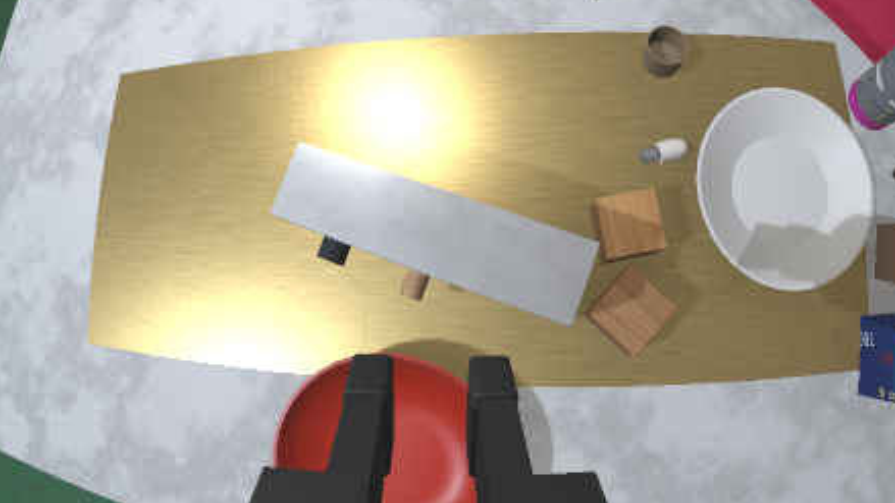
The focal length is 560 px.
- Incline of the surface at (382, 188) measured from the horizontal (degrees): 0
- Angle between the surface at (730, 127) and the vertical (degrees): 58
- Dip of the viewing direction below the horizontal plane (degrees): 79
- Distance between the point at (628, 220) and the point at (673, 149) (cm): 7.5
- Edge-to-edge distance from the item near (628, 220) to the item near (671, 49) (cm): 9.9
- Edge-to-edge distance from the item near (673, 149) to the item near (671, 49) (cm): 5.3
